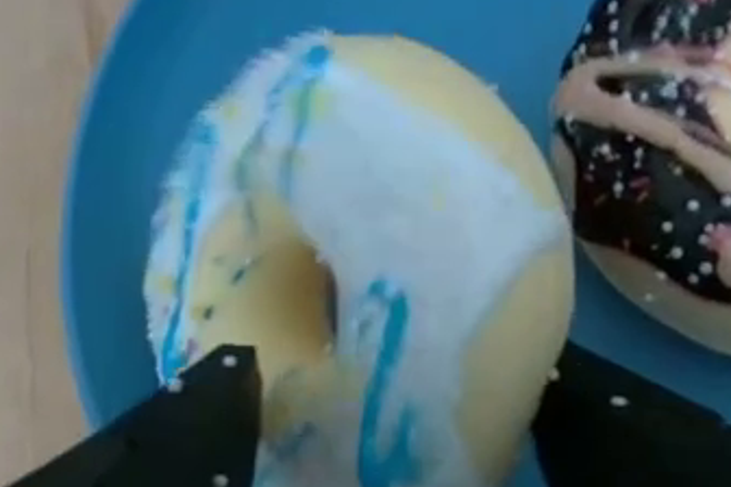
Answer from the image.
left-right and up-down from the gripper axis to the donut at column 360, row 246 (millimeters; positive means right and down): -7, -24
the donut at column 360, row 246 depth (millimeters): 88
